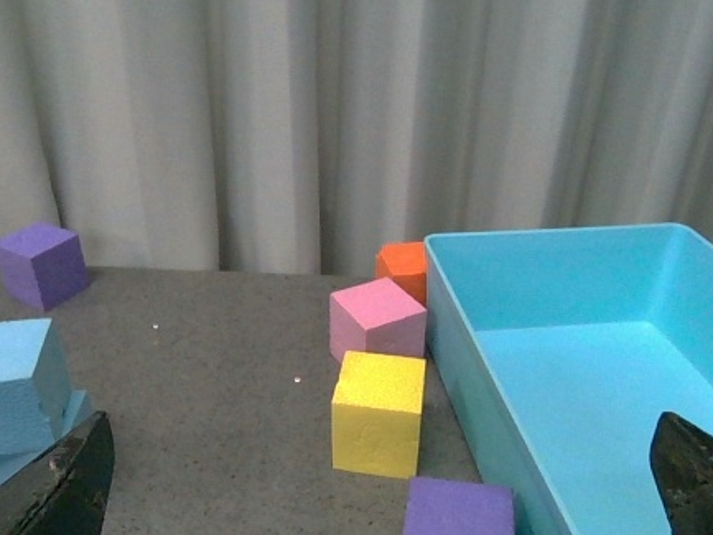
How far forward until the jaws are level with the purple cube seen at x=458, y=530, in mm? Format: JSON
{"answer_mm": 161}
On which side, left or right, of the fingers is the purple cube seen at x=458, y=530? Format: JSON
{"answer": "right"}
